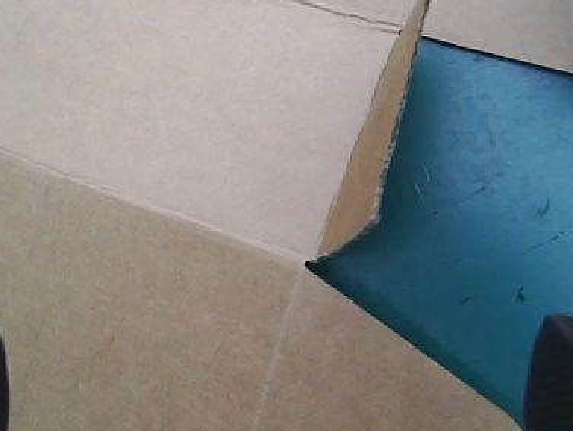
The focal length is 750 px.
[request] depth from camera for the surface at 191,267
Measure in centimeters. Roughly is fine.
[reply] about 31 centimeters
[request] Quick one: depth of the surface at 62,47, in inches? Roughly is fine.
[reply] about 13 inches
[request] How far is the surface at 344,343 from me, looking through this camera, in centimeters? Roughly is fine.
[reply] about 29 centimeters
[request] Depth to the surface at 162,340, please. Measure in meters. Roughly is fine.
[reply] about 0.31 meters
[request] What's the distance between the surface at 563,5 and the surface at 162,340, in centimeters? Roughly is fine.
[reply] about 20 centimeters
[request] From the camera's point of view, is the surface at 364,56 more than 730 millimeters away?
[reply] no
